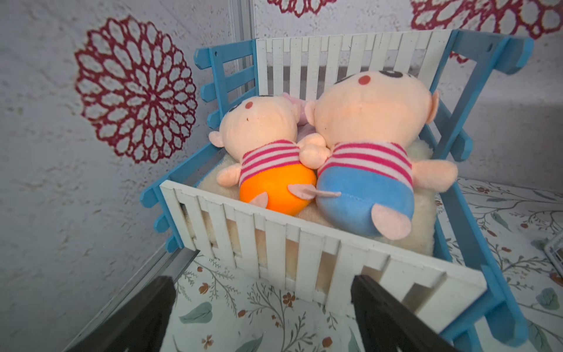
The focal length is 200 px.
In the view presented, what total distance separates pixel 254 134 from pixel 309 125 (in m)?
0.085

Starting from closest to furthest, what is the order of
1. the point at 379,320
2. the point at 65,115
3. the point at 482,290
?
the point at 379,320
the point at 482,290
the point at 65,115

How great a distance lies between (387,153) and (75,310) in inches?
14.64

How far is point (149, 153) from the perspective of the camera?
276mm

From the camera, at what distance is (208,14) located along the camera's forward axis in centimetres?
32.5

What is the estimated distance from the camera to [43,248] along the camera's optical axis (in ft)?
0.643

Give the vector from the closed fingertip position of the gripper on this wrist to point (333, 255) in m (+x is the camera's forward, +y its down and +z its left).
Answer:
(0.063, 0.010, -0.053)

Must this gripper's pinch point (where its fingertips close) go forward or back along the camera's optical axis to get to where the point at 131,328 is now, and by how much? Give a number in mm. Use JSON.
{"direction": "back", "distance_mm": 30}

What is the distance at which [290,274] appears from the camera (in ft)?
0.659

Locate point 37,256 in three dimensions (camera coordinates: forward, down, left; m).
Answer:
(0.193, 0.076, 0.227)

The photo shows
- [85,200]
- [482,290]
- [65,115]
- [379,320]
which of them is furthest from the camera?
[85,200]

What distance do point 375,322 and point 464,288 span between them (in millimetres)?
89

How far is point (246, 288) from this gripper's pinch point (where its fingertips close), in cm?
14.4

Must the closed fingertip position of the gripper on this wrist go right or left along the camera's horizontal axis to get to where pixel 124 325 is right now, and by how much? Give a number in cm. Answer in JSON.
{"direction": "left", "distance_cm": 4.6}

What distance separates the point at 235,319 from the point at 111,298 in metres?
0.182

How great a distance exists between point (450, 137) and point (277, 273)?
0.216 metres

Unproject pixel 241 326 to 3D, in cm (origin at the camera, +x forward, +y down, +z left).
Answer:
(19.2, 13.9, 2.5)

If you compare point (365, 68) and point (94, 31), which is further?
point (365, 68)

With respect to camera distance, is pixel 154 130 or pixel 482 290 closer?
pixel 482 290

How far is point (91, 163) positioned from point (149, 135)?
74mm

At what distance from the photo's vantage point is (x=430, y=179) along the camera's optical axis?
0.167 metres

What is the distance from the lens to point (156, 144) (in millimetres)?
282

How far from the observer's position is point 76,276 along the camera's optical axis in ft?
0.737

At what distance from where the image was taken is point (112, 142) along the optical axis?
23.3 centimetres

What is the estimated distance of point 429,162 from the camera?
0.171 meters

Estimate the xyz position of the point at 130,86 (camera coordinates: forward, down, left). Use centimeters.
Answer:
(24.0, -10.0, 16.6)
